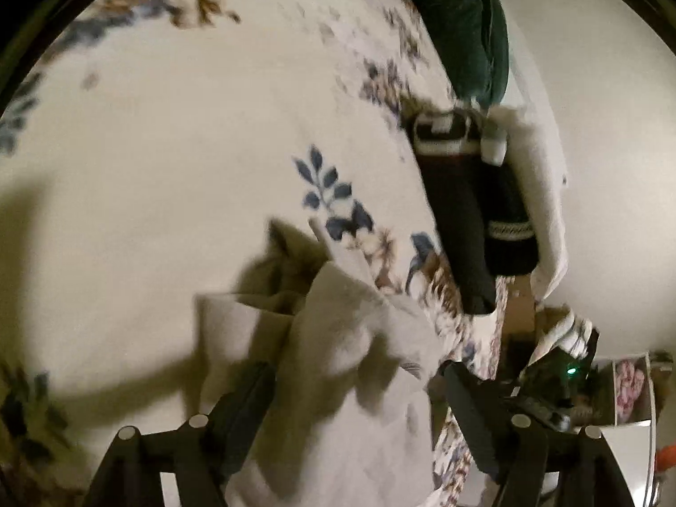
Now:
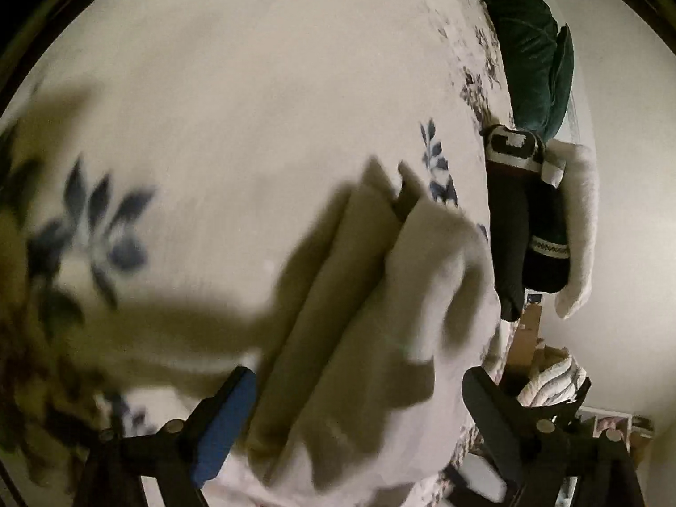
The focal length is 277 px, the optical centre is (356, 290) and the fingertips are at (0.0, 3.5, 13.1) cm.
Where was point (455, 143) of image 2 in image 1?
[359, 157]
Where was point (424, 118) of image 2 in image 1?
[302, 149]
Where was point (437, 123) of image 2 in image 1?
[324, 147]
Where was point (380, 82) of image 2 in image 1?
[220, 141]
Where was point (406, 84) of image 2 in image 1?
[264, 121]
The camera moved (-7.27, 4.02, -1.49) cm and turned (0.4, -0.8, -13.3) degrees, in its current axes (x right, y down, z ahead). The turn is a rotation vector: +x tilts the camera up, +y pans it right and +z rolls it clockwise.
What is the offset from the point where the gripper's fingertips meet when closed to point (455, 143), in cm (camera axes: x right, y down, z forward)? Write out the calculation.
Same point in image 1: (359, 157)
Lens distortion: too large to triangulate
Depth by eye: about 25.8 cm
Right of the camera: about 10.9 cm
Down from the camera: about -16.2 cm
Offset = (right, down, depth) - fingertips = (10.9, -16.2, 25.8) - (0.0, 3.5, 13.1) = (10.9, -19.7, 12.7) cm
If I closed now, would that point be between the fingertips? no
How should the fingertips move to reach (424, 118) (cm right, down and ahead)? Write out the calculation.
Same point in image 1: (302, 149)
Lens distortion: too large to triangulate
Depth by eye: about 20.2 cm
Right of the camera: about 6.0 cm
Down from the camera: about -15.1 cm
Offset = (right, down, depth) - fingertips = (6.0, -15.1, 20.2) - (0.0, 3.5, 13.1) = (6.0, -18.6, 7.1) cm
If I closed now, would that point be between the fingertips? no
